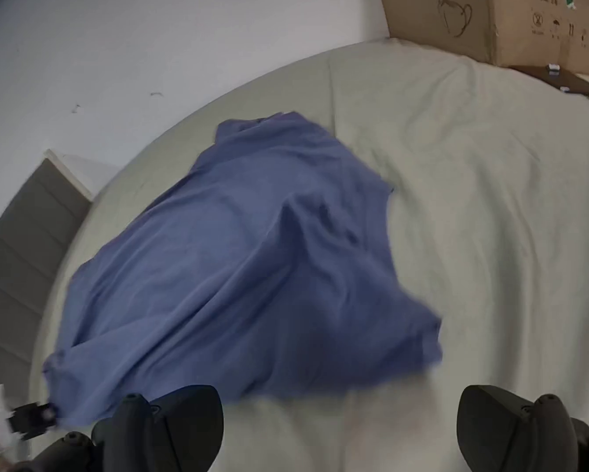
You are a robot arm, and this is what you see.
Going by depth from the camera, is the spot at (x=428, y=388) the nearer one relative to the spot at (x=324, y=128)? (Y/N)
Y.
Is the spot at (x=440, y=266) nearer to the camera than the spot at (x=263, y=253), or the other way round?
The spot at (x=440, y=266) is closest.
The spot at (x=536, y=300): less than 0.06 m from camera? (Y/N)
N.
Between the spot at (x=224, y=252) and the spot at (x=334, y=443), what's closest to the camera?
The spot at (x=334, y=443).
